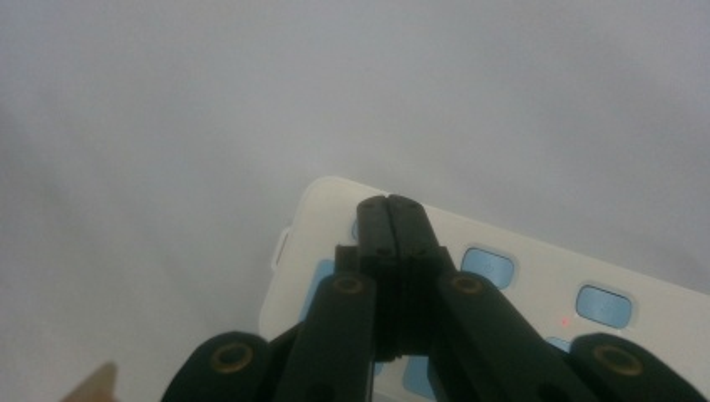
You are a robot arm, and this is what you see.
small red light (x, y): column 565, row 320
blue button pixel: column 488, row 267
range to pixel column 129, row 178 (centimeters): 18
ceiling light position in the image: ceiling light not visible
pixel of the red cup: not in the image
